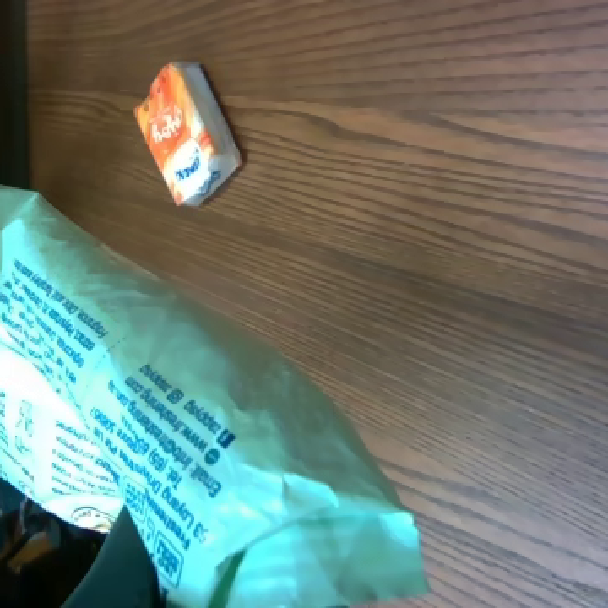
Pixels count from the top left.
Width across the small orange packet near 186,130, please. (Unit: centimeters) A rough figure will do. 5
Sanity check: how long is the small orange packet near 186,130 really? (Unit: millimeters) 84
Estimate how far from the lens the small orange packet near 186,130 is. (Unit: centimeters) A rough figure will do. 32
